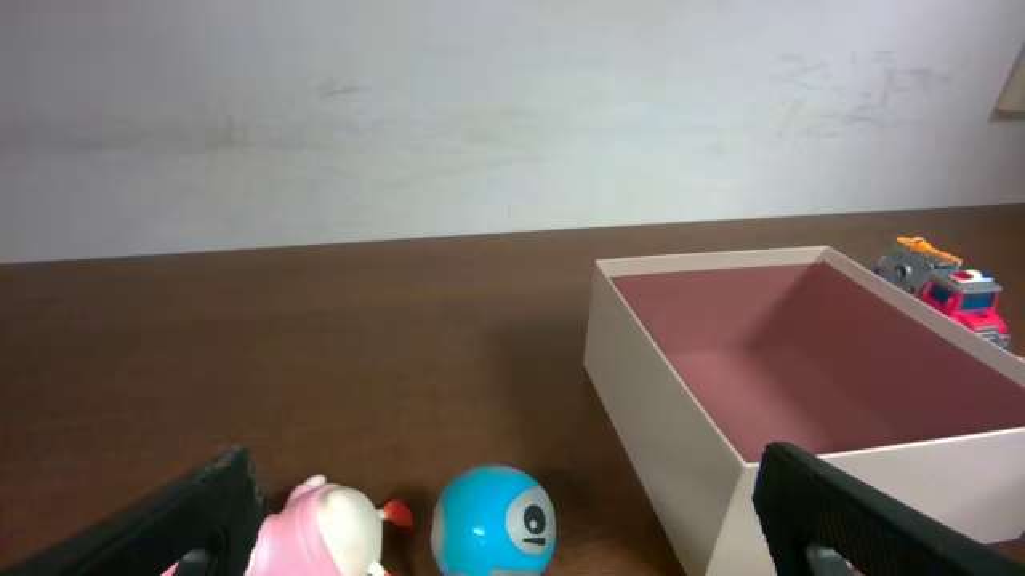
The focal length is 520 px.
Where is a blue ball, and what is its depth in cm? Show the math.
Position in the image: (492, 528)
Endpoints: (433, 520), (554, 520)
Span in the image = 554 - 433 = 121 px
True span: about 5.6 cm
Depth = focal length * true span / span in the image = 520 * 5.6 / 121 = 24.1 cm
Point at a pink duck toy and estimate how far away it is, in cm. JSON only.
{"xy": [317, 541], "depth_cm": 22.6}
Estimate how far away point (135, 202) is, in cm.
53.8
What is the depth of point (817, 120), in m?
0.664
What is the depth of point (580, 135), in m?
0.607
